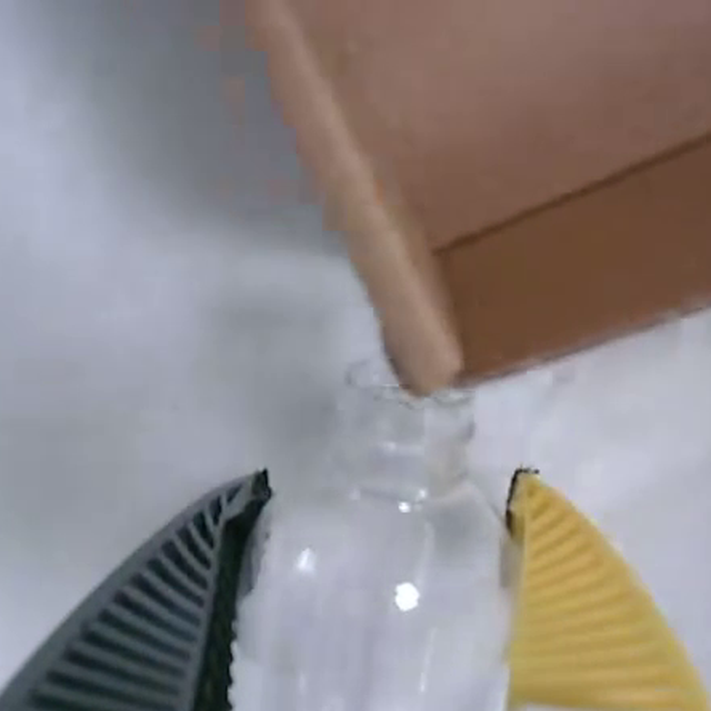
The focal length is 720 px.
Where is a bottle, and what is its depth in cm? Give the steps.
Pixel: (373, 612)
Endpoints: (256, 562), (510, 582)
Size in the image = √((510 − 256)² + (582 − 562)²) = 255 px
Physical size ≈ 3.6 cm
Depth = focal length × physical size ÷ size in the image = 720 × 3.6 ÷ 255 = 10.2 cm
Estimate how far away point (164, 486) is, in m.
0.136
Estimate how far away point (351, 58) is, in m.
0.110
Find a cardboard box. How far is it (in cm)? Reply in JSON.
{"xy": [551, 175], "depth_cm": 11.4}
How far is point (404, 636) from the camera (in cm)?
9.7
